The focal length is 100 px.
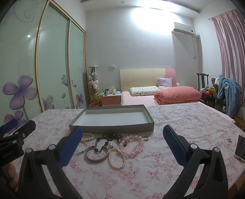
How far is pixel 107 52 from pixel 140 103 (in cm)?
159.1

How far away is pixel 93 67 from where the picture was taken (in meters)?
2.213

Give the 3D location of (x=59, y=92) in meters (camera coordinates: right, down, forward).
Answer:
(-0.998, -0.107, 1.294)

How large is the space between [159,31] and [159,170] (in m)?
2.966

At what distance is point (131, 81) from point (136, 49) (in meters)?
0.856

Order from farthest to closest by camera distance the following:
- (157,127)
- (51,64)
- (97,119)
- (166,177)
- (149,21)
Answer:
(149,21), (51,64), (97,119), (157,127), (166,177)

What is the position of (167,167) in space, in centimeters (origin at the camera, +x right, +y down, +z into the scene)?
(10.6, 16.1, 17.1)

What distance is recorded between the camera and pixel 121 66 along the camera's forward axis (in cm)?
235.9

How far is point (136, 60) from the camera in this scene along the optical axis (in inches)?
91.19

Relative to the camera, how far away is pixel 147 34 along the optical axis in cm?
212.7

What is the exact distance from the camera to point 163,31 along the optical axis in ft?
6.822

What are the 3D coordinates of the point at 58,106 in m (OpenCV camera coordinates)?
(-0.980, 0.103, 1.236)

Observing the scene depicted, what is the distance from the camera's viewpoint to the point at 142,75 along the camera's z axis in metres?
2.339

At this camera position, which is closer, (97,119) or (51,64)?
(97,119)

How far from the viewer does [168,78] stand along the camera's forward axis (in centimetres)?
232.3

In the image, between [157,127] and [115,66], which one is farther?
[115,66]

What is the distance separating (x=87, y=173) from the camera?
16.8 cm

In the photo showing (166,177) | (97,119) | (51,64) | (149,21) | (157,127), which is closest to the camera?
(166,177)

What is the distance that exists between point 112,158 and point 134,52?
247.2cm

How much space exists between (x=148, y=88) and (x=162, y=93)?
848 mm

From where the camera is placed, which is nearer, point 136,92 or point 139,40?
point 136,92

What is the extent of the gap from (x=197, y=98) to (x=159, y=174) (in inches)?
58.62

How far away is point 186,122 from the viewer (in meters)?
0.344
